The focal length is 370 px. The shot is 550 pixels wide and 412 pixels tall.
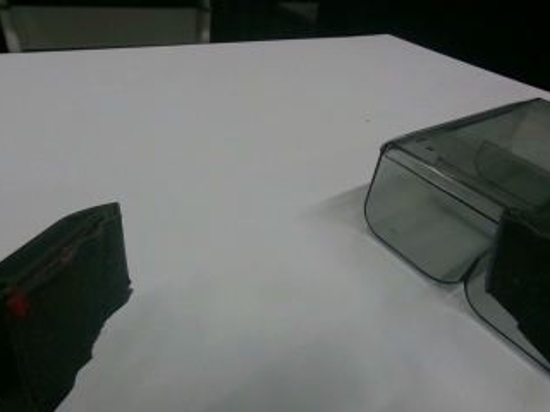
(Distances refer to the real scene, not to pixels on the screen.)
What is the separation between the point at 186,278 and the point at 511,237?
0.121 m

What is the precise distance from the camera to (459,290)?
175 millimetres

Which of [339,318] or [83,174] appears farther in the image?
[83,174]

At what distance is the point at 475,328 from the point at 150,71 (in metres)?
0.327

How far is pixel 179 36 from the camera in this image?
1.692m

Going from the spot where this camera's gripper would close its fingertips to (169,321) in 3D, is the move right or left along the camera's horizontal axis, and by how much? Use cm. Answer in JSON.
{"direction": "left", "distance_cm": 4.9}

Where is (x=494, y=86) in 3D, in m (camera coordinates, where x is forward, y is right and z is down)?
(0.456, 0.268, -0.146)

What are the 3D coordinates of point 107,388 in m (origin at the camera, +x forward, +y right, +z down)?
(0.120, -0.054, 0.059)

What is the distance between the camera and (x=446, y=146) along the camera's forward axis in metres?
0.220

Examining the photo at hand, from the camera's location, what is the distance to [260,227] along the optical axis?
0.192 m

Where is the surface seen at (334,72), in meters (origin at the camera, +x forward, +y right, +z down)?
(0.415, 0.066, -0.148)

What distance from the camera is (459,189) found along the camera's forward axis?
15.3 centimetres

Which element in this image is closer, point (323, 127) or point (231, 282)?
point (231, 282)

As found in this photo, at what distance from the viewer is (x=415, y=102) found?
374 millimetres

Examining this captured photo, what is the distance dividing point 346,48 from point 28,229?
1.511ft

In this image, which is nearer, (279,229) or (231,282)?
(231,282)

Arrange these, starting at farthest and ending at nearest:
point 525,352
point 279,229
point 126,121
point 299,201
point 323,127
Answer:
point 323,127
point 126,121
point 299,201
point 279,229
point 525,352

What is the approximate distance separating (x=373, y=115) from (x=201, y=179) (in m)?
0.184

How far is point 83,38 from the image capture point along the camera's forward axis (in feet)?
5.019

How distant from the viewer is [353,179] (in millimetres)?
241

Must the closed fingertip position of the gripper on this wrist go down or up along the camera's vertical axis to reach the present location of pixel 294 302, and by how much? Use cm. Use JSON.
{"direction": "down", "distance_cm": 3.3}

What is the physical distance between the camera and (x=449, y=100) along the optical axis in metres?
0.392

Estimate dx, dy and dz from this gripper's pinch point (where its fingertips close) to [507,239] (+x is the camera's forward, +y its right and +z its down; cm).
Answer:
(-2.8, 4.5, 0.0)

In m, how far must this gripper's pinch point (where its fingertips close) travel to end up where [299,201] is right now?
0.102

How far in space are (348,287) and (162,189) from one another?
112mm

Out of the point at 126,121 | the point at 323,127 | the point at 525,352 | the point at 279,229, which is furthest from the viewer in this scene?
the point at 323,127

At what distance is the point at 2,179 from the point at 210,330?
145 mm
